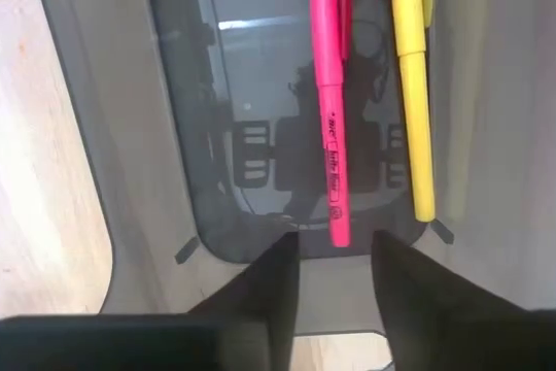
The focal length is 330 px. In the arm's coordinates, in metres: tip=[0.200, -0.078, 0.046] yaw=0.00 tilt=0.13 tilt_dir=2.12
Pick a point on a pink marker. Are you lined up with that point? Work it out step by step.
Pink marker: pixel (324, 20)
Spot straight below the gripper: (334, 194)
Error right in the image ~ -0.006 m
Error up in the image ~ 0.074 m
Image right, in the arm's axes = (cos(yaw), sin(yaw)) = (cos(0.00), sin(0.00)) = (1.000, 0.000)
Image up, in the arm's axes = (-sin(yaw), cos(yaw)) = (0.000, 1.000)
Move = error right * image right + error up * image up = -0.006 * (1.000, 0.000) + 0.074 * (0.000, 1.000) = (-0.006, 0.074) m
New position = tip + move = (0.200, -0.078) + (-0.006, 0.074) = (0.194, -0.004) m
Distance to move = sqrt((-0.006)**2 + 0.074**2) = 0.074 m
Lined up (within 0.02 m)? 0.074 >= 0.02, so no
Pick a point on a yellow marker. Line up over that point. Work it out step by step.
Yellow marker: pixel (409, 15)
Spot straight below the gripper: (334, 194)
Error right in the image ~ 0.027 m
Error up in the image ~ 0.079 m
Image right, in the arm's axes = (cos(yaw), sin(yaw)) = (cos(0.00), sin(0.00)) = (1.000, 0.000)
Image up, in the arm's axes = (-sin(yaw), cos(yaw)) = (0.000, 1.000)
Move = error right * image right + error up * image up = 0.027 * (1.000, 0.000) + 0.079 * (0.000, 1.000) = (0.027, 0.079) m
New position = tip + move = (0.200, -0.078) + (0.027, 0.079) = (0.227, 0.001) m
Distance to move = sqrt(0.027**2 + 0.079**2) = 0.083 m
Lined up before moving (within 0.02 m)? 0.083 >= 0.02, so no
